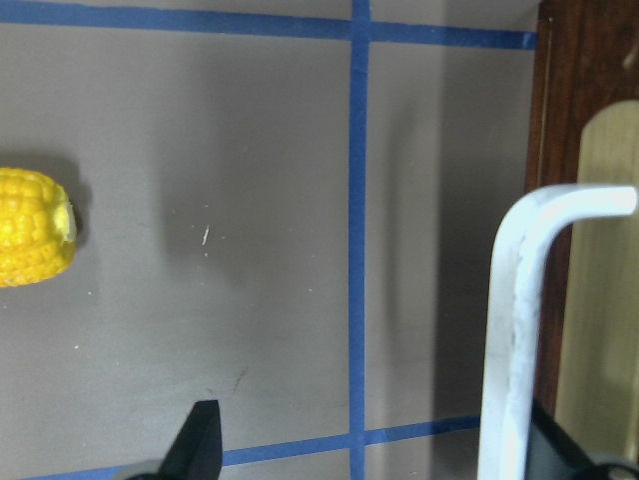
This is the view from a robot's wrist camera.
Question: Between the metal handle at column 519, row 331 and point column 70, row 356, which is nearer the lens?
Answer: metal handle at column 519, row 331

Question: So is point column 91, row 434 further from the camera than 20 inches, would you say? True or false?
Answer: false

Question: Estimate the distance from the camera to point column 12, row 300. Report lengths in inches. Roughly is fine.
Answer: 9

Question: Of point column 59, row 134 and point column 492, row 459, which is a longer way from the camera?
Answer: point column 59, row 134

Question: What depth would a depth sensor at the camera report for point column 378, row 279 (inches)? Roughly is fine.
Answer: 11

Question: Where along the depth axis is point column 275, row 214, counting from the camera (inches)? Roughly is fine.
Answer: 10

